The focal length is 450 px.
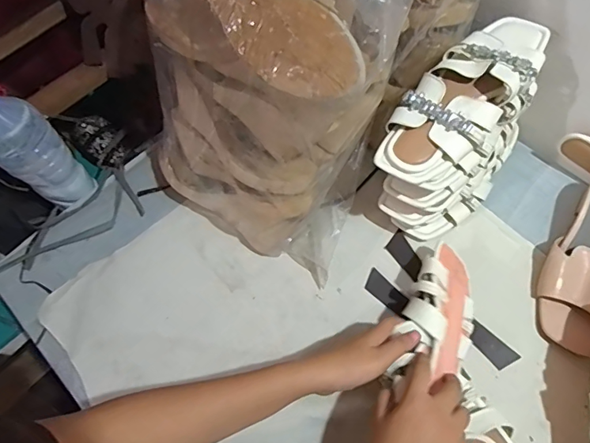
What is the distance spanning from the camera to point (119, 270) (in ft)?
2.04

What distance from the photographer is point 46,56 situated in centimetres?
88.9

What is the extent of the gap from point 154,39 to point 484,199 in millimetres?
473

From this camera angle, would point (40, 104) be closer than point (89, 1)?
Yes

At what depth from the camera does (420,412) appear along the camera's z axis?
15.89 inches

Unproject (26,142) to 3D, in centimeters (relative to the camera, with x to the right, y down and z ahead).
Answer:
(-35.1, -10.3, 61.4)

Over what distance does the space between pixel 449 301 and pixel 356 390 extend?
153 millimetres

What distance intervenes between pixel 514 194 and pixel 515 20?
0.23 m

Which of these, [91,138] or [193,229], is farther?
[91,138]

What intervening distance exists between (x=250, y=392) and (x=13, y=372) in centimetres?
96.7

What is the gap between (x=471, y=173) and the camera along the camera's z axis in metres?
0.54

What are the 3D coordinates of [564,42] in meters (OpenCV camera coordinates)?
(0.326, -0.215, 0.526)

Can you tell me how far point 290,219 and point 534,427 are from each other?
14.63 inches

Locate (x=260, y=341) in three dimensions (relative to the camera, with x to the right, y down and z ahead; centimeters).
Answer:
(-4.3, 15.3, 58.1)

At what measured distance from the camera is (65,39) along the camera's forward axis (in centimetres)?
88.7

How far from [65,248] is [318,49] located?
0.47 meters

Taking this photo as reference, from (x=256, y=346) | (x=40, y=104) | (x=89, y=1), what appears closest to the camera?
(x=256, y=346)

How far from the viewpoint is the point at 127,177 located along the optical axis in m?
0.70

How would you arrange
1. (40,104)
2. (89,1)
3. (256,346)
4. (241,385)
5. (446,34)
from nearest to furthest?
(241,385)
(446,34)
(256,346)
(40,104)
(89,1)

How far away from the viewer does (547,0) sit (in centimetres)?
51.3

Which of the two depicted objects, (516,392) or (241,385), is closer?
(241,385)

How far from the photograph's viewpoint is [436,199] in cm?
55.2

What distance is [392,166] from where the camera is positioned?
0.50 metres
